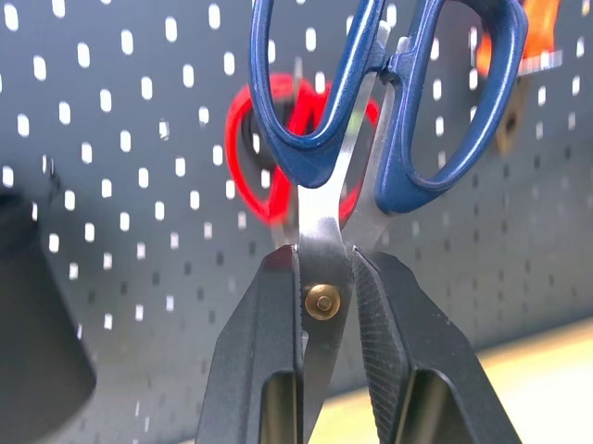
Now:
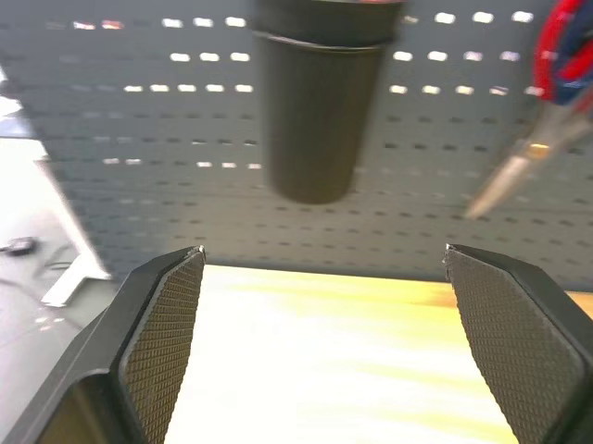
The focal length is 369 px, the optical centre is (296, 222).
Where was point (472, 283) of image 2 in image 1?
on the gripper
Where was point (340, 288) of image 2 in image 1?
out of view
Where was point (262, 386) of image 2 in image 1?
out of view
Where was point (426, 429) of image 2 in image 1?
out of view
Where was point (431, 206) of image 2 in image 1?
hidden
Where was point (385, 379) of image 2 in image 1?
out of view
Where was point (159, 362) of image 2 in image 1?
on the gripper
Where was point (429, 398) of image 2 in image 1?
out of view
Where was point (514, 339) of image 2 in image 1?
on the gripper
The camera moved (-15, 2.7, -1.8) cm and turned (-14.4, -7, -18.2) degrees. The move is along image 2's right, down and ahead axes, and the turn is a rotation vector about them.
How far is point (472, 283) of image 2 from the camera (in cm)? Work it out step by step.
Match in image 1: it moves with the camera, so can't triangulate
Depth by eye ≈ 9.2 cm
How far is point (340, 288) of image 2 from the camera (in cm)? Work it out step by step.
Match in image 1: out of view, so can't triangulate
Depth by eye ≈ 39.1 cm
